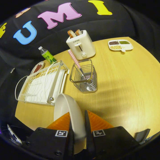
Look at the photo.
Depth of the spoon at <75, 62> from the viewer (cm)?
Relative to the camera, the spoon at <75, 62> sits at a depth of 25.4 cm.
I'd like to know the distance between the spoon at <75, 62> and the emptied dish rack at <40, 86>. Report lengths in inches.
Measured in 3D, the distance from the spoon at <75, 62> to the emptied dish rack at <40, 86> is 13.4 in.
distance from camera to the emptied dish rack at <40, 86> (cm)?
In this image, the depth of the emptied dish rack at <40, 86> is roughly 44.4 cm.
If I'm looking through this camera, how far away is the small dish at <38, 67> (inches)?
In camera coordinates, the small dish at <38, 67> has a depth of 25.4 in.
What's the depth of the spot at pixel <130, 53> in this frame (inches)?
In this image, the depth of the spot at pixel <130, 53> is roughly 11.8 in.
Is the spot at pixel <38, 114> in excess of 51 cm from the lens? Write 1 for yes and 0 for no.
0
